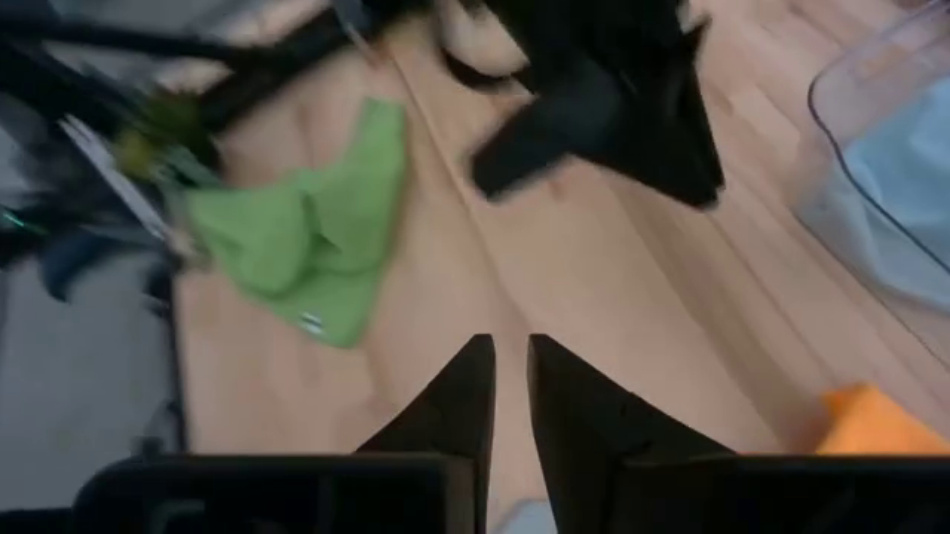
Shift needed to aim at the orange towel located at (876, 429), excluding any forward motion? Round it. -> About 21 cm to the right and 12 cm down.
how far do the fingers have to go forward to get to the orange towel located at (876, 429)
Round it. -> Roughly 12 cm ahead of the tips.
